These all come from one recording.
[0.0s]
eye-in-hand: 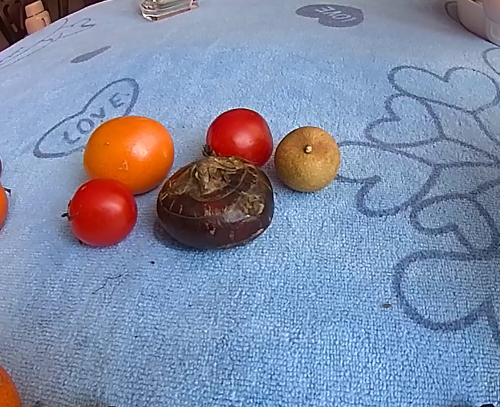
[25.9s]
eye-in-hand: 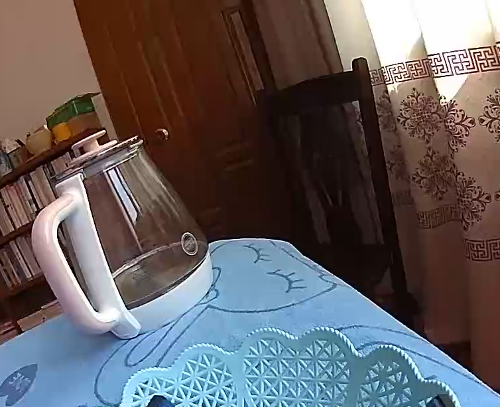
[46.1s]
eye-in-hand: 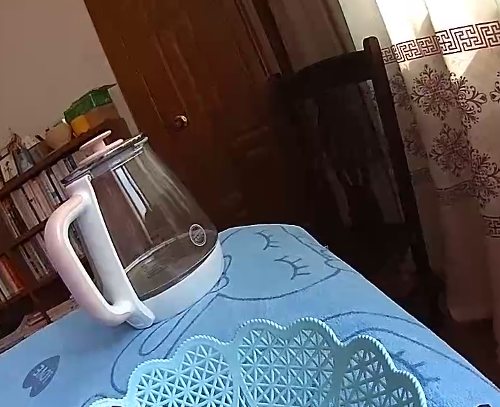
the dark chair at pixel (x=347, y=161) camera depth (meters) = 1.24
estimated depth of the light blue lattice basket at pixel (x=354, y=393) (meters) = 0.18
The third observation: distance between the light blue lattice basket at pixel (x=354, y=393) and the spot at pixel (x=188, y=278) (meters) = 0.27
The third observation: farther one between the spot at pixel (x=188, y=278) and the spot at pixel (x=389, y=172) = spot at pixel (x=389, y=172)
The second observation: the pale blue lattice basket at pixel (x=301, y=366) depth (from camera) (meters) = 0.21
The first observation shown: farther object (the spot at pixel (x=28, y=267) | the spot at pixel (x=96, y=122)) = spot at pixel (x=96, y=122)
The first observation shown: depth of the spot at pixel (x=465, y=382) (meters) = 0.10
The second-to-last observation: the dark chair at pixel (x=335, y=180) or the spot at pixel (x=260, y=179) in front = dark chair at pixel (x=335, y=180)
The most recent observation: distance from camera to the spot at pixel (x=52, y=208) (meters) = 1.89
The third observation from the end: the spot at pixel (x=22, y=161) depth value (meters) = 0.22
